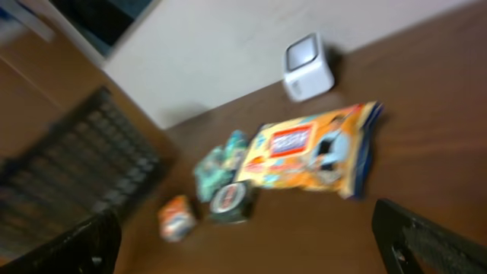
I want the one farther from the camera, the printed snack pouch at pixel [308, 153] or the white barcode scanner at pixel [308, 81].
The white barcode scanner

